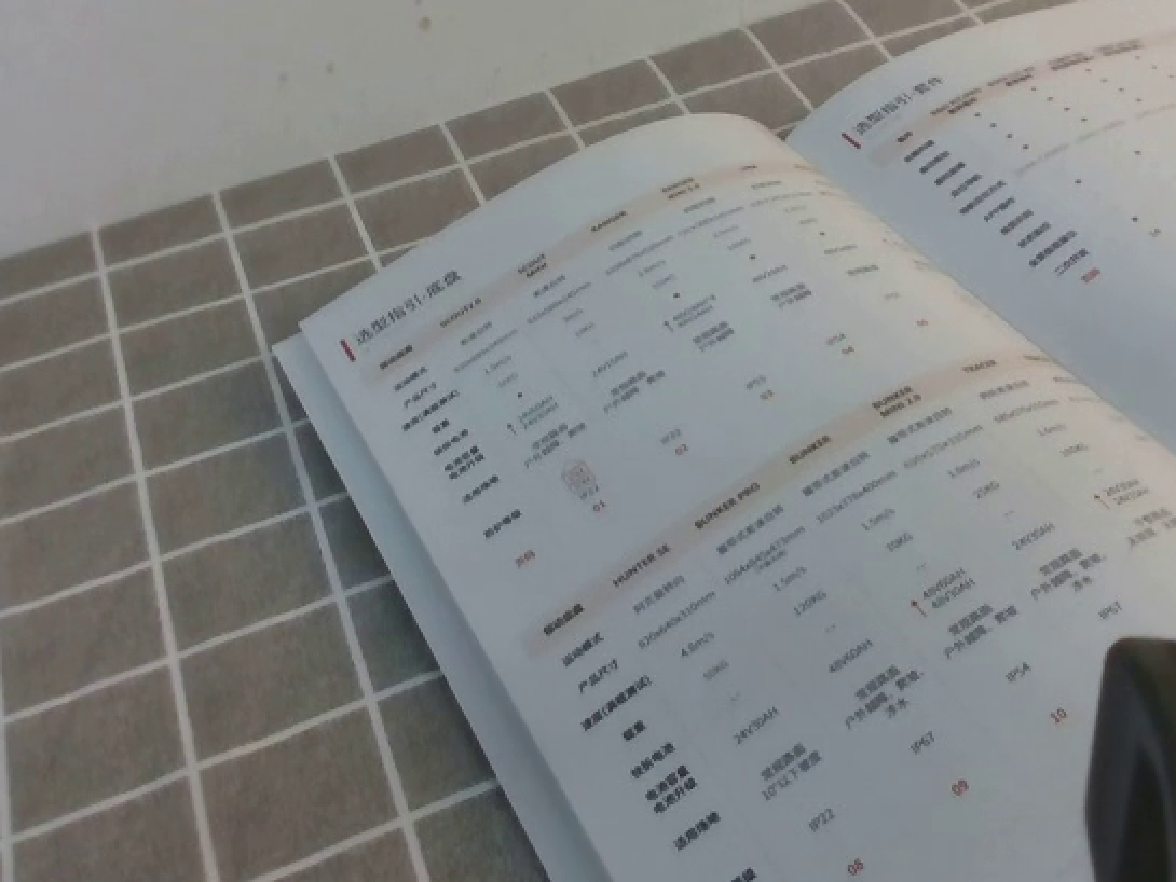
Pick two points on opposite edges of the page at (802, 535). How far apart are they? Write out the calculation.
Real span ≈ 18.8 cm
Edges: (523, 714), (1061, 371)
Apparent span = √((1061 − 523)² + (714 − 371)²) = 638 px
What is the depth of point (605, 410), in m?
0.389
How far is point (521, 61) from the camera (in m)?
0.567
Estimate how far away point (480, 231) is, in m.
0.450
